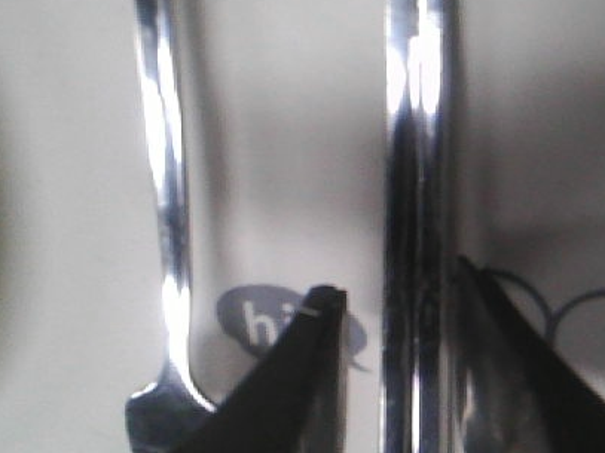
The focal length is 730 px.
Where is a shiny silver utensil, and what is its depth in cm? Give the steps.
Location: (419, 11)
Edges: (387, 155), (447, 156)
Apparent span = √((447 − 387)² + (156 − 155)²) = 60 px
Actual span ≈ 1.0 cm
Depth = focal length × actual span / apparent span = 730 × 1.0 / 60 = 12.2 cm
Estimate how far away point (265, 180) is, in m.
0.137
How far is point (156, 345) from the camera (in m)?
0.157
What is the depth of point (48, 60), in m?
0.142
